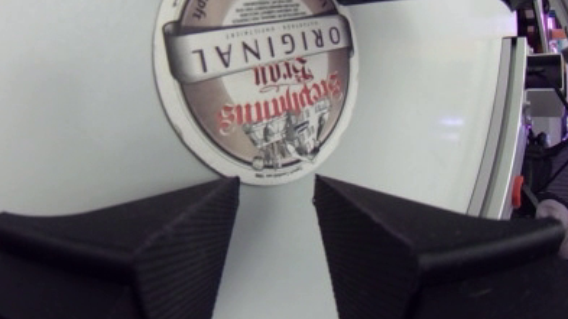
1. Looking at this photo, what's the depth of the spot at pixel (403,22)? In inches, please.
7.5 in
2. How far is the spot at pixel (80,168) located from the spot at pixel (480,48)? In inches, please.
14.7 in
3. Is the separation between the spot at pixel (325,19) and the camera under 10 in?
yes
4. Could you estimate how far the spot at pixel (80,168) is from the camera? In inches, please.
3.5 in
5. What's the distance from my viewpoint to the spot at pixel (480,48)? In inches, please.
11.9 in
